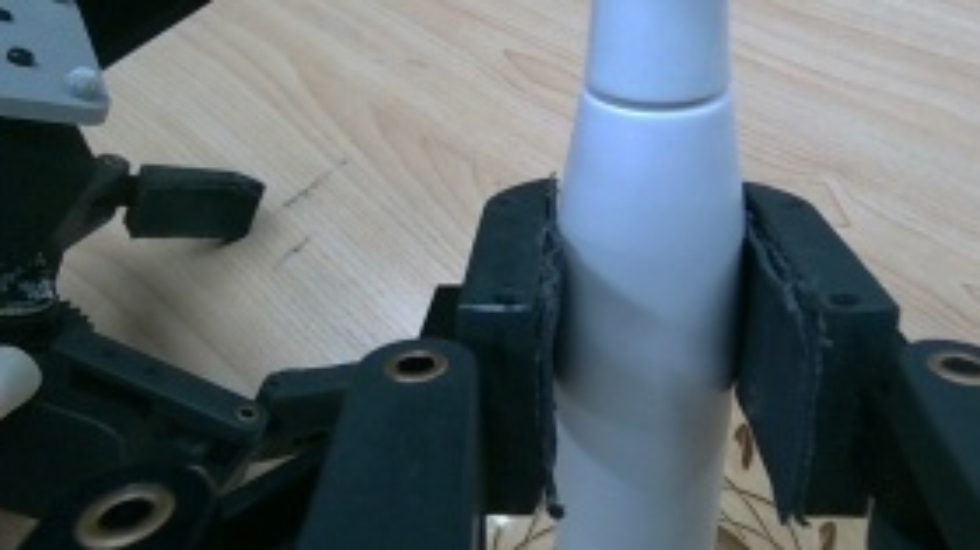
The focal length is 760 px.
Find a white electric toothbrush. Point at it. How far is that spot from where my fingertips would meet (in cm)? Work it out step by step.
Where the fingertips would meet: at (636, 240), depth ≈ 11.2 cm
White electric toothbrush: at (652, 180), depth ≈ 8.2 cm
Ahead = object depth − fingertip depth = 8.2 − 11.2 = -3.0 cm
Right of the fingertips ≈ -0.1 cm
Down from the fingertips ≈ -0.8 cm
Straight-line distance = √(ahead² + right² + down²) = √((-3.0)² + (-0.1)² + (-0.8)²) = 3.1 cm
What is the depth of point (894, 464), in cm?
7.0
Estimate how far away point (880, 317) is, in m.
0.07
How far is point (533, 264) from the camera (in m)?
0.08
